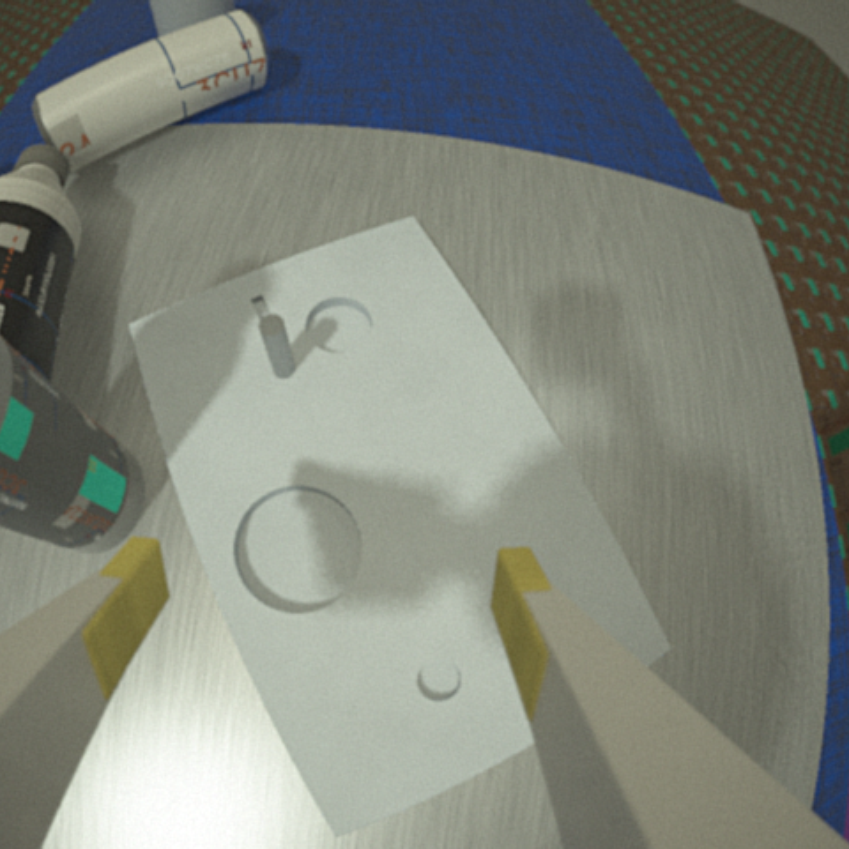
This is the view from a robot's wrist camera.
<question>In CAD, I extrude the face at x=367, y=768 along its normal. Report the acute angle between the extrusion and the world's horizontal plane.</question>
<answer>90°</answer>
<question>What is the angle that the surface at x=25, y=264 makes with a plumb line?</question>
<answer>33°</answer>
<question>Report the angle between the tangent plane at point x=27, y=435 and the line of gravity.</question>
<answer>0°</answer>
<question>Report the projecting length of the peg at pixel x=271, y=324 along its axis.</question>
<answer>3 centimetres</answer>
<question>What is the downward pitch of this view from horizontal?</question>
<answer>68°</answer>
